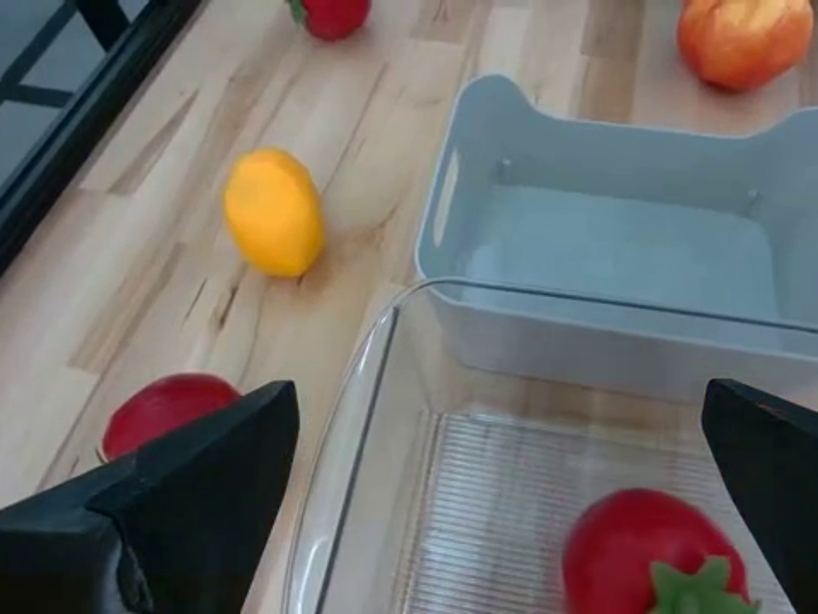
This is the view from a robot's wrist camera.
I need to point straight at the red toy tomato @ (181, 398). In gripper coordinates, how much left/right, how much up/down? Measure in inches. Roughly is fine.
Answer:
Left by 5 in, then down by 2 in.
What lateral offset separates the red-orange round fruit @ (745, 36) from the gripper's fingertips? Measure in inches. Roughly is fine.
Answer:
Right by 7 in.
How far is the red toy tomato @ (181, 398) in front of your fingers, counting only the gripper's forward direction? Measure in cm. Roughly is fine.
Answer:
11 cm.
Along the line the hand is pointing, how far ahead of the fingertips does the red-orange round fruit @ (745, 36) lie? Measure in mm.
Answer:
286 mm.
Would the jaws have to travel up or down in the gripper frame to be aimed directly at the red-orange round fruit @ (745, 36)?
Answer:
Up.
